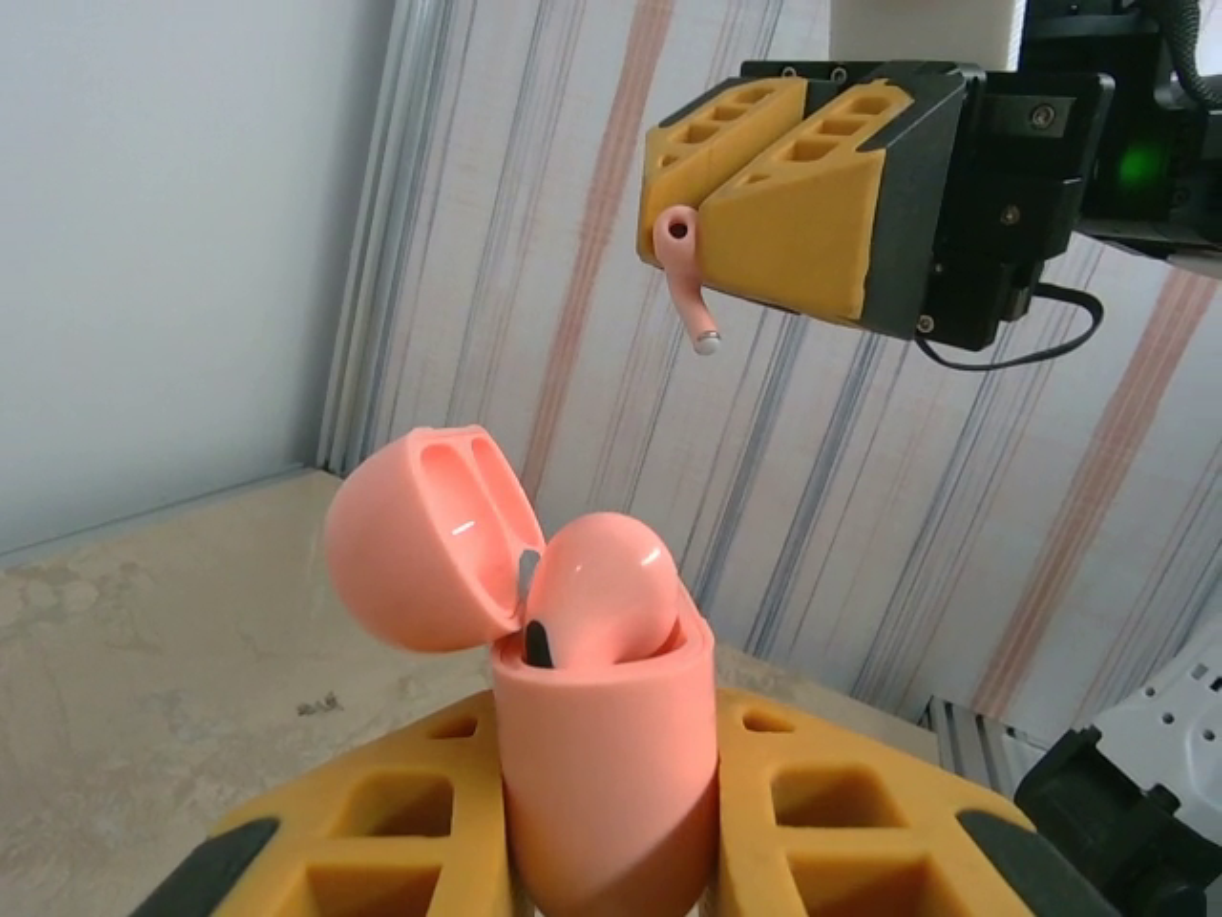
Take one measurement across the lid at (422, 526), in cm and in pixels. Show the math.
Physical size ≈ 2.0 cm
Edge pixels: (384, 449), (481, 642)
Size in the image = √((481 - 384)² + (642 - 449)²) = 216 px
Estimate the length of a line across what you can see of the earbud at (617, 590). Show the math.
Physical size ≈ 1.5 cm
Edge pixels: (526, 590), (680, 590)
Size in the image = 680 - 526 = 154 px
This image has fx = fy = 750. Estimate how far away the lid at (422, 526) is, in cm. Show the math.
Depth = focal length × physical size / size in the image = 750 × 2.0 / 216 = 6.9 cm
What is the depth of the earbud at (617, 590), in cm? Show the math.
Depth = focal length × physical size / size in the image = 750 × 1.5 / 154 = 7.3 cm
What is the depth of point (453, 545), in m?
0.066
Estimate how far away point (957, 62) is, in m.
0.194
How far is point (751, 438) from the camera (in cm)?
76.2
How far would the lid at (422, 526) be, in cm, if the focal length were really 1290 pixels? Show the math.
Depth = focal length × physical size / size in the image = 1290 × 2.0 / 216 = 11.9 cm
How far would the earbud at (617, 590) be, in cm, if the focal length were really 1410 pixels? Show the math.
Depth = focal length × physical size / size in the image = 1410 × 1.5 / 154 = 13.7 cm
